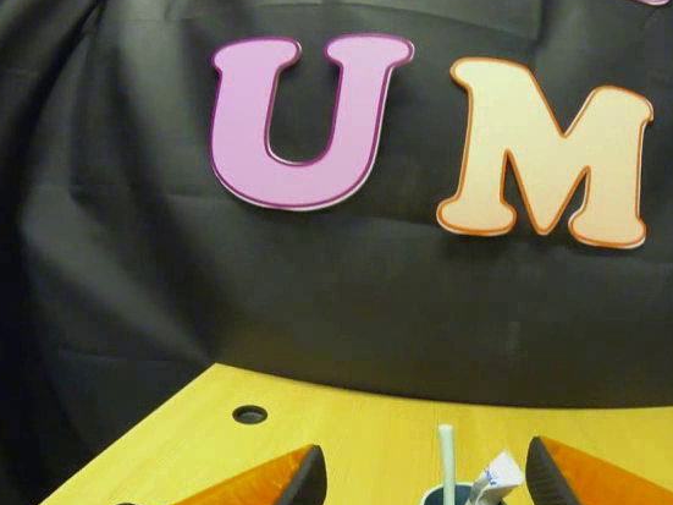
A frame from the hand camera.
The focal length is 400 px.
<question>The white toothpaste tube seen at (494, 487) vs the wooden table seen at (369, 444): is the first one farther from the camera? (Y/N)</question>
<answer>N.</answer>
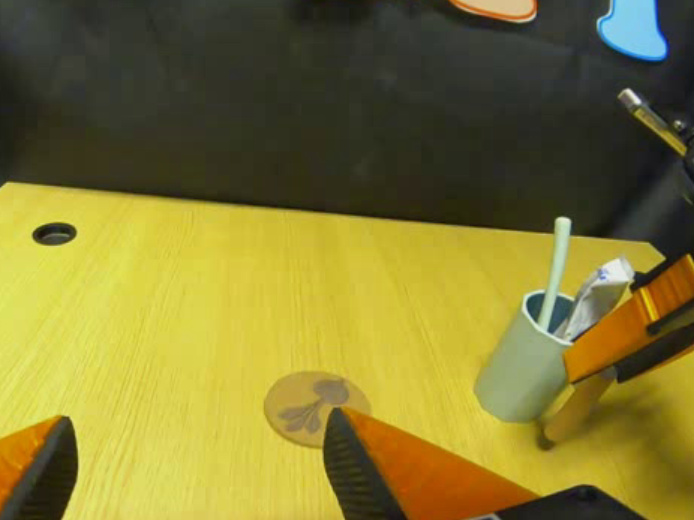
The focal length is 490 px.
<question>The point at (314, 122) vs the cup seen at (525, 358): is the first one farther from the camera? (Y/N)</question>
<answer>Y.</answer>
